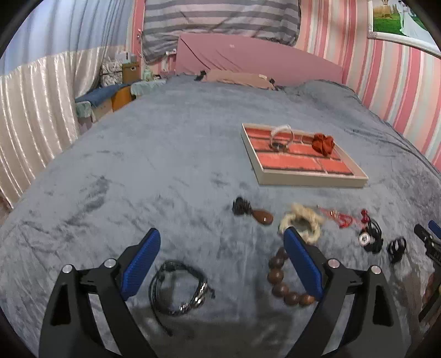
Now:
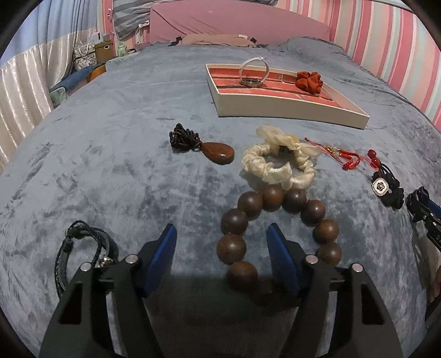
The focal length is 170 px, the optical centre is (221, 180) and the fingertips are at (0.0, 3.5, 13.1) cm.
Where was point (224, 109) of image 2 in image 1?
[264, 181]
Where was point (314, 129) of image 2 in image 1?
[324, 196]
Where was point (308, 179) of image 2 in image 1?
[316, 237]
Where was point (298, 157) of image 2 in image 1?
[312, 224]
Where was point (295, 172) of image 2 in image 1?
[309, 234]
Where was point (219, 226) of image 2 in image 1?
[268, 264]
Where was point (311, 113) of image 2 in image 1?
[323, 182]
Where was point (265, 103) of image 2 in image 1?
[292, 178]
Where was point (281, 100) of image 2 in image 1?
[303, 176]
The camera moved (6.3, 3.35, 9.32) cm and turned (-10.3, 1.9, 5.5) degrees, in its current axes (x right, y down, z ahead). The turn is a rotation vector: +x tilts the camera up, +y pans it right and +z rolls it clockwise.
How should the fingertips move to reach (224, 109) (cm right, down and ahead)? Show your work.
Match in image 1: (264, 181)
Lens distortion: too large to triangulate
Depth ≈ 21.6 cm
Right of the camera ≈ 0.4 cm
Down from the camera ≈ -9.6 cm
From the fingertips = (right, down, depth) - fingertips = (0.4, -9.6, 21.6) - (0.0, 3.5, 13.1) = (0.4, -13.1, 8.5) cm
Between the fingers? no
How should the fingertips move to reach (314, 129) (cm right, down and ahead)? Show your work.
Match in image 1: (324, 196)
Lens distortion: too large to triangulate
Depth ≈ 22.2 cm
Right of the camera ≈ 14.1 cm
Down from the camera ≈ -7.7 cm
From the fingertips = (right, down, depth) - fingertips = (14.1, -7.7, 22.2) - (0.0, 3.5, 13.1) = (14.1, -11.2, 9.1) cm
Between the fingers? no
